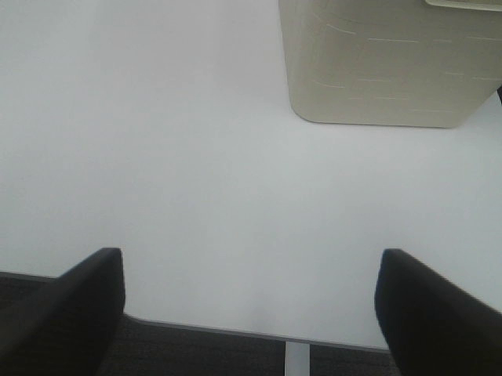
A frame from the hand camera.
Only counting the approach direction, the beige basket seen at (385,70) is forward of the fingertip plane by 280 mm.
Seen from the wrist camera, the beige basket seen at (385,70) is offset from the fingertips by 133 mm right.
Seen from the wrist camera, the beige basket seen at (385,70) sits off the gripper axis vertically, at 32 mm up.
